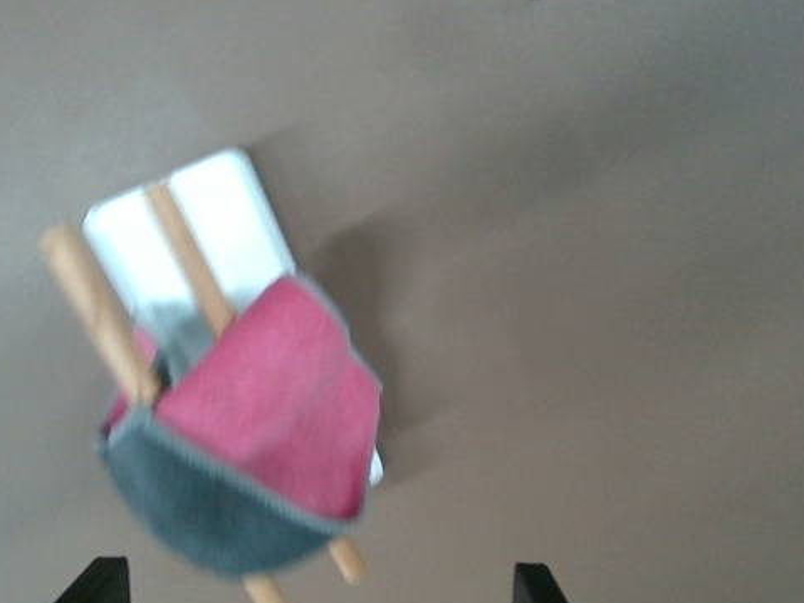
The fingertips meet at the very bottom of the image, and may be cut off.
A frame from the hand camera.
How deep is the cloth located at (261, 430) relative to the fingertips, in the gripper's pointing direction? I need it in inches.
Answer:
About 5.5 in.
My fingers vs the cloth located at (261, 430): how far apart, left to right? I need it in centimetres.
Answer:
Left by 3.8 cm.
